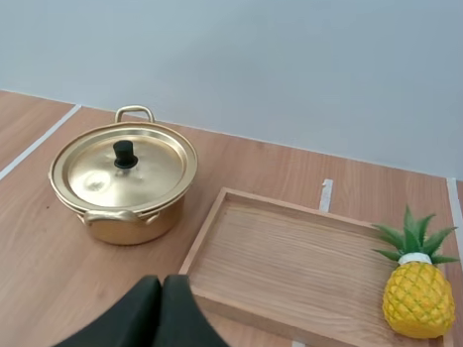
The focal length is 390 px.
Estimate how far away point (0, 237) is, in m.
0.468
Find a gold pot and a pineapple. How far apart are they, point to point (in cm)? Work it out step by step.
Gold pot: at (126, 173), depth ≈ 43.6 cm
Pineapple: at (418, 306), depth ≈ 32.7 cm
Offset in the image plane ≈ 29.8 cm
Depth offset = 43.6 - 32.7 = 10.9 cm
Straight-line distance = √(offset in the image plane² + depth offset²) = √(29.8² + 10.9²) = 31.7 cm
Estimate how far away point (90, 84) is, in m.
0.659
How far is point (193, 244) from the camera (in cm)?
42.7
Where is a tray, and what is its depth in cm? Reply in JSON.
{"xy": [293, 272], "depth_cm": 41.8}
